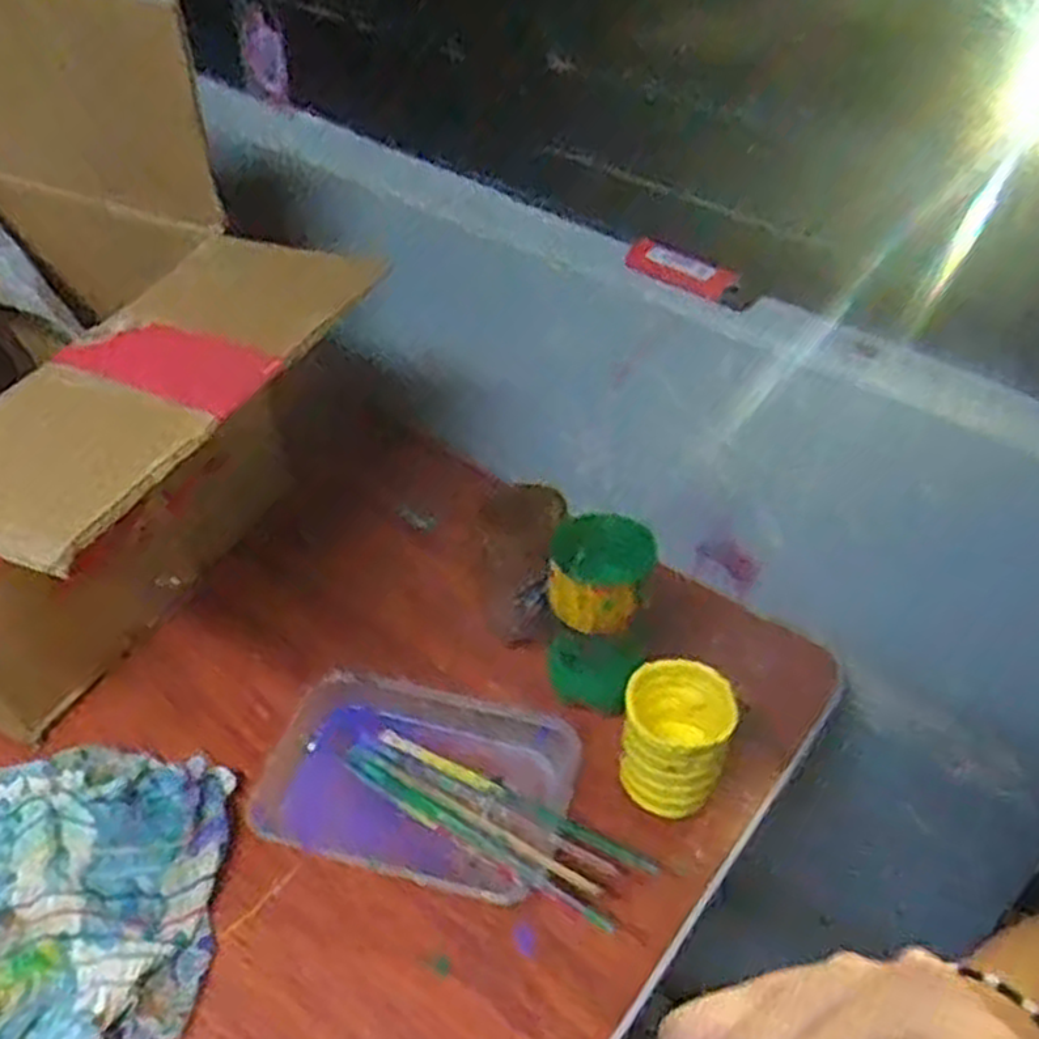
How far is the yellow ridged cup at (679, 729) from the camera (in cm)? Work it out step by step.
Edges: (679, 658), (679, 820)
Actual size ~ 8.9 cm
Size in pixels = 820 - 658 = 162 px
Focal length ~ 980 px
Depth = focal length * actual size / size in pixels = 980 * 8.9 / 162 = 53.8 cm
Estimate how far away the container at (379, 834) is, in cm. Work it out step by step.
Edges: (280, 738), (566, 810)
Actual size ~ 16.5 cm
Size in pixels = sqrt((566 - 280)**2 + (810 - 738)**2) = 295 px
Depth = focal length * actual size / size in pixels = 980 * 16.5 / 295 = 54.8 cm
